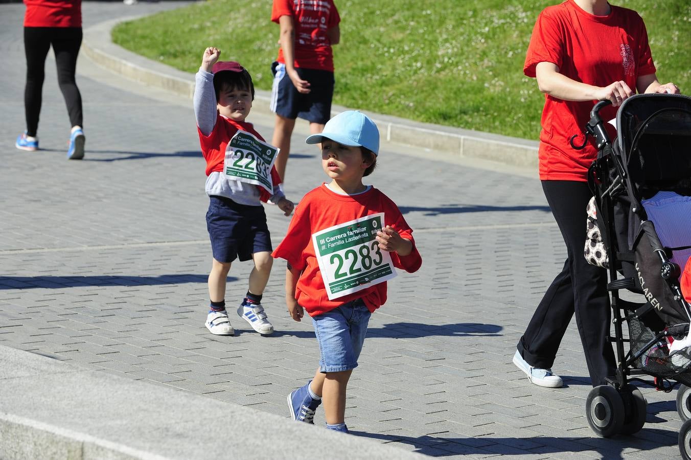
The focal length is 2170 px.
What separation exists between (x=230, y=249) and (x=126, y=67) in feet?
86.0

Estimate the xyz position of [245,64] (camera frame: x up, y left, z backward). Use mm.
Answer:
(2741, 1665, -35969)

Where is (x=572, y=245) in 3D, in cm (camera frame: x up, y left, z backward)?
(-7, -100, -951)

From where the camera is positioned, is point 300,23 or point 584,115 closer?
point 584,115

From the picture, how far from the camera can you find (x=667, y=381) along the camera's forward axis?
29.0 feet

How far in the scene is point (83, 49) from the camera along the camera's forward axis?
44.8 metres

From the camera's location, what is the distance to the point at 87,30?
165 feet

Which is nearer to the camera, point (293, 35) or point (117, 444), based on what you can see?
point (117, 444)

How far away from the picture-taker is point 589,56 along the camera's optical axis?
9.41m

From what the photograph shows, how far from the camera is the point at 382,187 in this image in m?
20.8

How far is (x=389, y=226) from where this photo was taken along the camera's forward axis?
833 cm

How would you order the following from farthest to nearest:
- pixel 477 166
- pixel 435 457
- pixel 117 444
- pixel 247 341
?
pixel 477 166 → pixel 247 341 → pixel 435 457 → pixel 117 444

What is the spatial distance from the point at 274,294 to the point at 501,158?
37.4 ft

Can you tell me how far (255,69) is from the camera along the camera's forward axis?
114 feet

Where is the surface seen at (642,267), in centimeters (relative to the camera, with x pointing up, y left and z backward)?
(-14, -113, -826)

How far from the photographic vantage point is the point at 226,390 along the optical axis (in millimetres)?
9562

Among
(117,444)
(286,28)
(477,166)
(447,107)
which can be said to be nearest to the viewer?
(117,444)

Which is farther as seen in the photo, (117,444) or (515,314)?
(515,314)

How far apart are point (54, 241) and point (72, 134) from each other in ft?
21.8

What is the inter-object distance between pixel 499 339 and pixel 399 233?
11.6ft

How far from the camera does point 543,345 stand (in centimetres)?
1017

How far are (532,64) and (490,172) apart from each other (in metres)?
14.0

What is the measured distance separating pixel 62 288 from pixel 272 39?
25.9 metres
